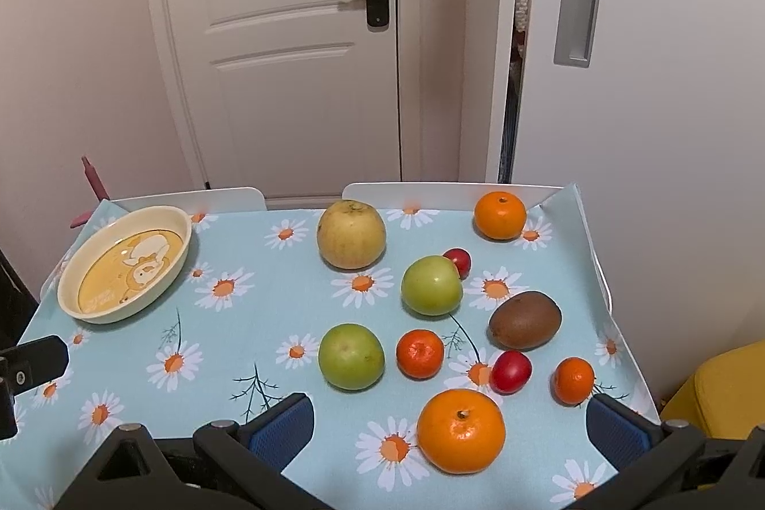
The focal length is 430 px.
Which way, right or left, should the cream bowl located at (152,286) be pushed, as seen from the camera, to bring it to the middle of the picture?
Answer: right
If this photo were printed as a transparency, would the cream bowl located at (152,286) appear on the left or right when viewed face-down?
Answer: right
